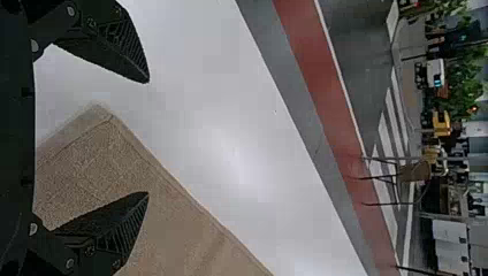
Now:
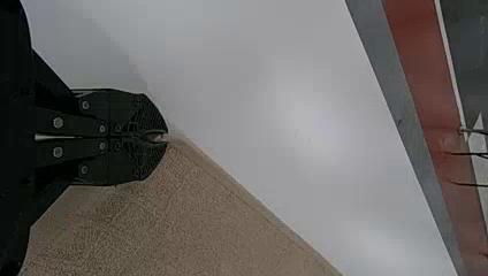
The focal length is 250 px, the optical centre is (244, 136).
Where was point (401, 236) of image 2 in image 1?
[312, 233]
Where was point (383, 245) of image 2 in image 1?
[298, 240]
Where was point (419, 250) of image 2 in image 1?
[328, 246]
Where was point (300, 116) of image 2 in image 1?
[220, 125]
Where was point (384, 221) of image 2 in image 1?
[297, 219]
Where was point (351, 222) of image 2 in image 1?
[268, 218]
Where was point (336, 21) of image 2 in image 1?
[245, 55]
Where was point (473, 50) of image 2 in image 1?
[363, 95]
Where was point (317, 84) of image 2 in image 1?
[232, 101]
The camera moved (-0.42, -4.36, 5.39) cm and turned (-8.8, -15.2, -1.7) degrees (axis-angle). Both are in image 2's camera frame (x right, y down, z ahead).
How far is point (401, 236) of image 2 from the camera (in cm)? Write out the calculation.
In image 1: (312, 233)
Lens distortion: small
Corrected for the turn = (312, 233) rotated by (8.8, 15.2, 1.7) degrees = (382, 202)
Parallax in y = 202 - 236 = -34 px
Pixels from centre = 202 - 136 = 66 px
Depth = (focal length × move down - pixels from centre × move ahead) / parallax = (250 × (-4.36) - 66 × 5.39) / (-34) = (-1090 - 355.74) / (-34) = -1445.74 / (-34) = 42.5 cm
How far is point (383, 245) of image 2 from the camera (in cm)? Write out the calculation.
In image 1: (298, 240)
Lens distortion: small
Corrected for the turn = (298, 240) rotated by (8.8, 15.2, 1.7) degrees = (366, 207)
Parallax in y = 207 - 245 = -38 px
Pixels from centre = 207 - 136 = 71 px
Depth = (focal length × move down - pixels from centre × move ahead) / parallax = (250 × (-4.36) - 71 × 5.39) / (-38) = (-1090 - 382.69) / (-38) = -1472.69 / (-38) = 38.8 cm
